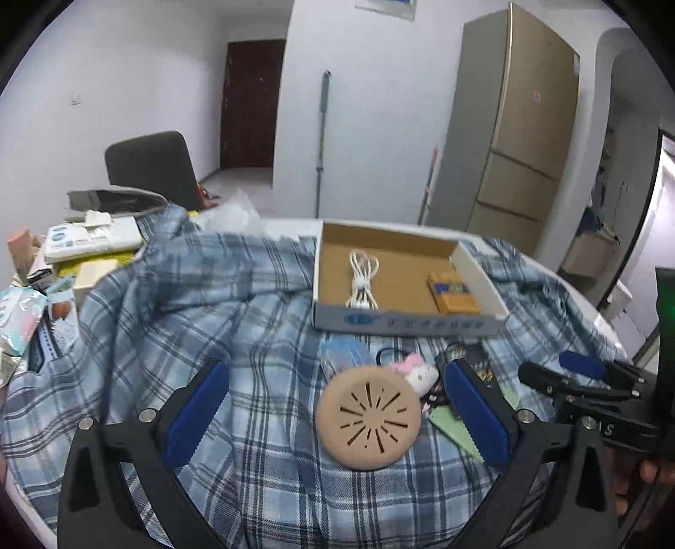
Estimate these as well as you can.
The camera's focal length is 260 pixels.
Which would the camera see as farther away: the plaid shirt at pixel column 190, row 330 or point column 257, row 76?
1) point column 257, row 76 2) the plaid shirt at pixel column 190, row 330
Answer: 1) point column 257, row 76
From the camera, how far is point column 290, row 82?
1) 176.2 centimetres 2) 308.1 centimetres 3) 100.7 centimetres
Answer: 3) 100.7 centimetres
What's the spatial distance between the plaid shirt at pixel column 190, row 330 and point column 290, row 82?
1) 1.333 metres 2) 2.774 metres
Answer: 1) 1.333 metres
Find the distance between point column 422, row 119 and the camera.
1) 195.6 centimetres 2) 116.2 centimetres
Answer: 2) 116.2 centimetres
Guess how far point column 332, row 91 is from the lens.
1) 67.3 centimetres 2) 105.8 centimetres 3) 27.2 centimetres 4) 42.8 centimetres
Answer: 2) 105.8 centimetres
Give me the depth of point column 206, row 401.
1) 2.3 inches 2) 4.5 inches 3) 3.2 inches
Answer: 3) 3.2 inches
